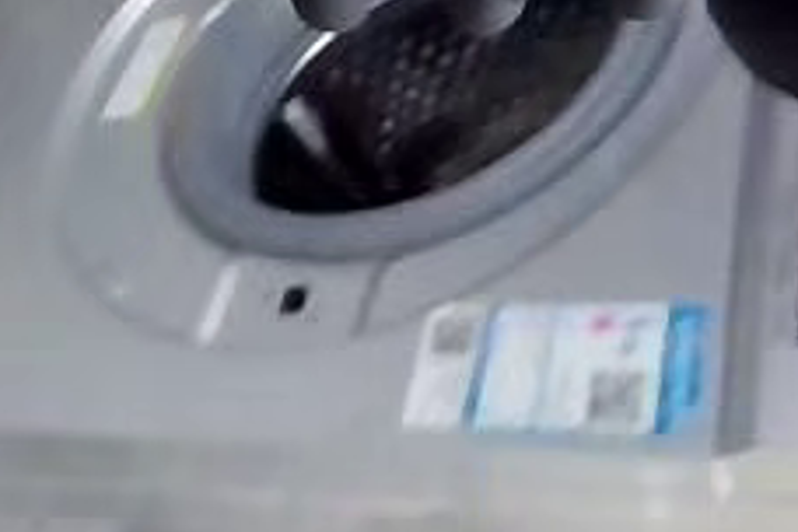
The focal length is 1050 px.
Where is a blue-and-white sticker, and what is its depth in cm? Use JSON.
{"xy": [519, 369], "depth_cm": 45.9}
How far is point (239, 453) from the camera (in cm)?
53.3
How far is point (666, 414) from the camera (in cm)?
42.2
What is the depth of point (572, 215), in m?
0.50
